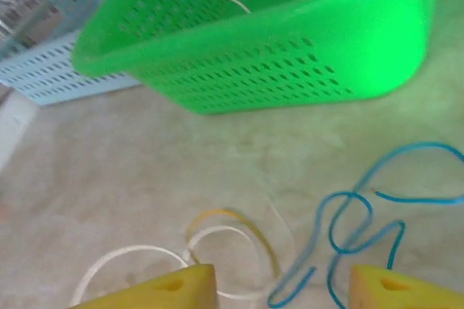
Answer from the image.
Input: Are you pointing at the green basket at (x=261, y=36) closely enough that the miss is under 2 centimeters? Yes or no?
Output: No.
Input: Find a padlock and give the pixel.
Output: This photo doesn't show any padlock.
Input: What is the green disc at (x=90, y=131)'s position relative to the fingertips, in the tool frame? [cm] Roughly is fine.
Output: I can't see the green disc here.
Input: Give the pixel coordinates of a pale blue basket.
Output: (x=45, y=67)
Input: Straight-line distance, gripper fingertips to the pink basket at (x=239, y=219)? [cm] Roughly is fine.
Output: I don't see the pink basket anywhere in the frame.
